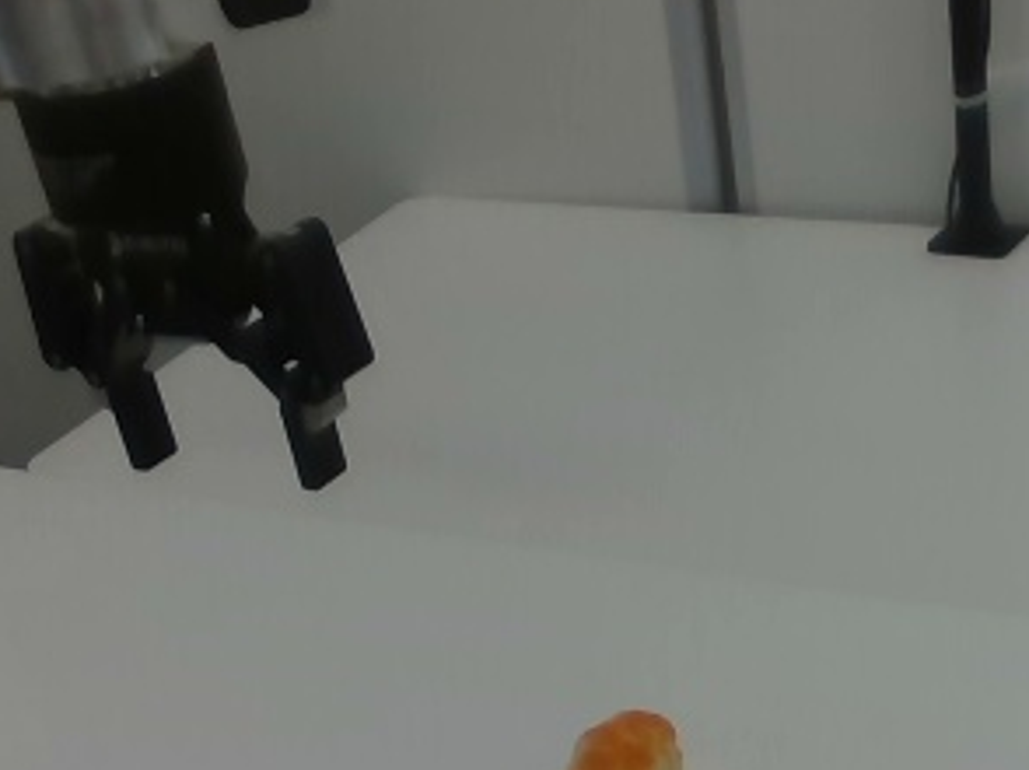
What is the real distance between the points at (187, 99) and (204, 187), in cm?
3.1
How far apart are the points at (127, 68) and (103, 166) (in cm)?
3.5
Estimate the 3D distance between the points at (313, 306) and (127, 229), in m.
0.07
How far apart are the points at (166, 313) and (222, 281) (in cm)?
3.7
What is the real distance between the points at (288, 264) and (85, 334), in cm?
14.2
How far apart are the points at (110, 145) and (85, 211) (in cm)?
2.9
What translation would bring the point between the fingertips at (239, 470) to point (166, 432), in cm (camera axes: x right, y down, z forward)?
-3.5, -1.8, 2.2
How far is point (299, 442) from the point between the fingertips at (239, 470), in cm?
5.3
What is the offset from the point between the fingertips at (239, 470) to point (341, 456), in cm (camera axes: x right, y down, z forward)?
4.6, -0.2, -3.3
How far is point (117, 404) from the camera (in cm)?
86.1
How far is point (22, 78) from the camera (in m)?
0.74
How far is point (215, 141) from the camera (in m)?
0.78
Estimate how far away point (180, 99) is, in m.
0.76
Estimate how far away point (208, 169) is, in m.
0.78
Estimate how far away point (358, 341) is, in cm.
80.3
